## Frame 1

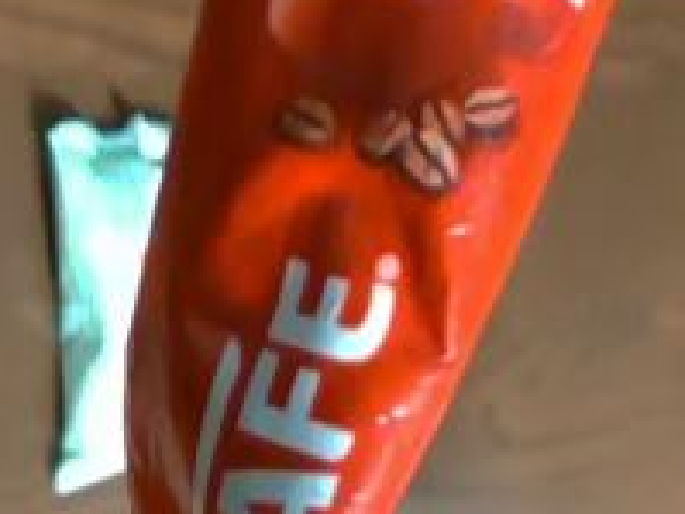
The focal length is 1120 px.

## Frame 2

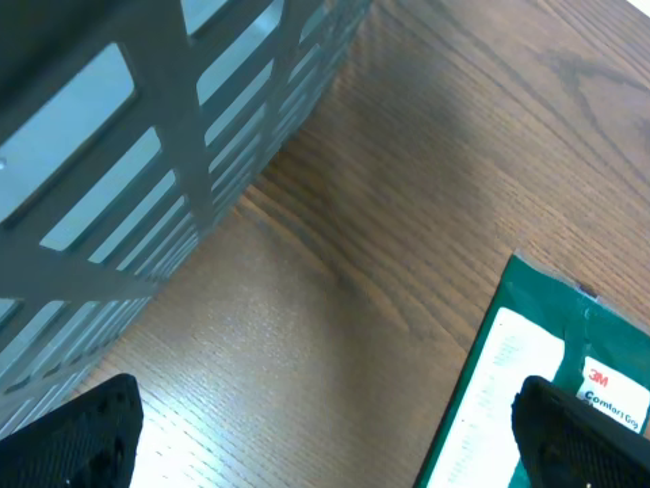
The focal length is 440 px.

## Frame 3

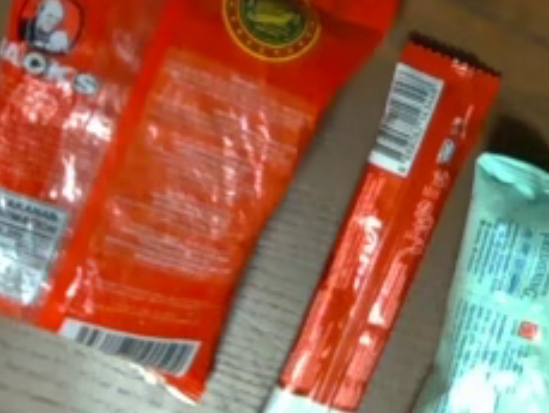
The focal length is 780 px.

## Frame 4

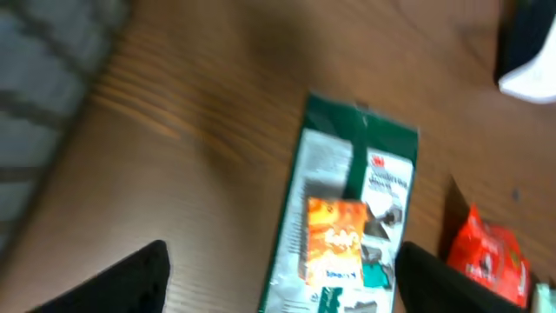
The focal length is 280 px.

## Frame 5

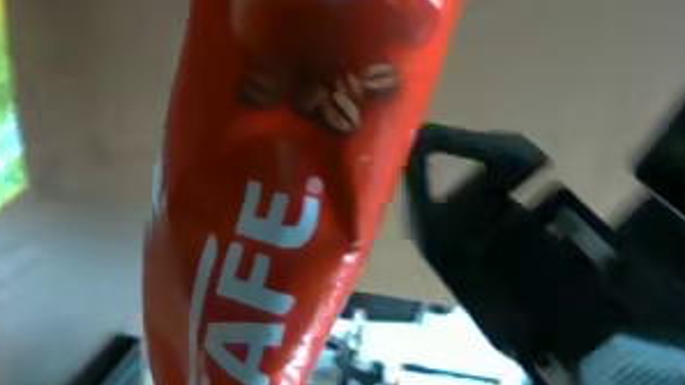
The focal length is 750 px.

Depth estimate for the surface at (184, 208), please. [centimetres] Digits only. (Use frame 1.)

7

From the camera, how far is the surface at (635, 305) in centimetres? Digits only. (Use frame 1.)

80

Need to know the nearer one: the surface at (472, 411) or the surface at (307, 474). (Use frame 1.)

surface at (307, 474)

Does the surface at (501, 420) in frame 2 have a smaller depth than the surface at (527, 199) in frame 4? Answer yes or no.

yes

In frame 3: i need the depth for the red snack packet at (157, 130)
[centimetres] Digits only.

22

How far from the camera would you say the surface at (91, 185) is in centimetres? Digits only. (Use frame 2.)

7

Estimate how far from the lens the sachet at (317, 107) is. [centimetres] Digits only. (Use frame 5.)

7

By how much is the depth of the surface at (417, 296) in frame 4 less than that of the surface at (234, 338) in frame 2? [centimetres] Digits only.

19

